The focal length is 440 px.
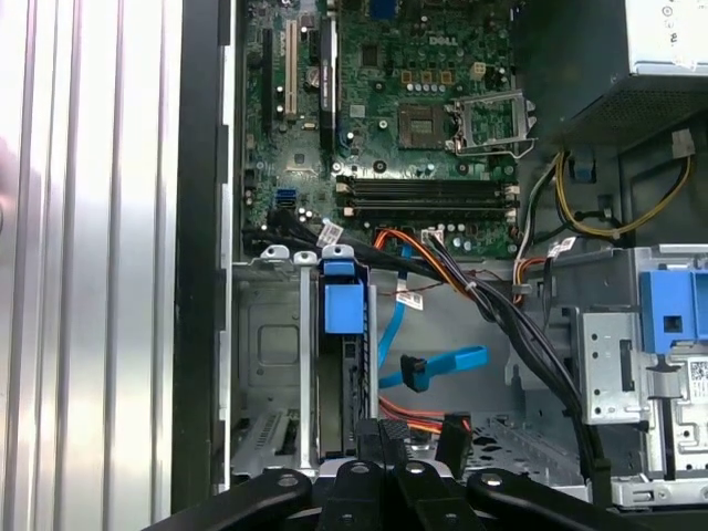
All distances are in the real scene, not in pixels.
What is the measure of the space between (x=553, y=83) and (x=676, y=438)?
0.266 meters

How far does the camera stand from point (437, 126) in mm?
395

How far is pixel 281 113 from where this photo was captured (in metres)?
0.384

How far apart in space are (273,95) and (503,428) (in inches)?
13.52

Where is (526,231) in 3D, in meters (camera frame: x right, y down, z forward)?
(0.154, -0.034, 0.387)

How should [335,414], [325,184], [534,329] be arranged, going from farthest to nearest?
[325,184] → [534,329] → [335,414]

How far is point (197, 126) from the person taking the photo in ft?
0.734

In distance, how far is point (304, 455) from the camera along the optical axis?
0.764 feet

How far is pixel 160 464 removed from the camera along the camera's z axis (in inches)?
14.85

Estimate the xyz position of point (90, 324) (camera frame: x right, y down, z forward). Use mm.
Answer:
(-229, 48, 382)

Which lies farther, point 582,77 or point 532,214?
point 532,214

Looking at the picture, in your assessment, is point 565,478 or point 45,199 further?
point 45,199

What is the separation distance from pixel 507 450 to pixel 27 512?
0.396 m

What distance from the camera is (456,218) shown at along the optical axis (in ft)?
1.256

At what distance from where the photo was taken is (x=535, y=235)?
40.4 centimetres

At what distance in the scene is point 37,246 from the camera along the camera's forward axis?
0.384m

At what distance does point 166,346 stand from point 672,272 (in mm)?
375
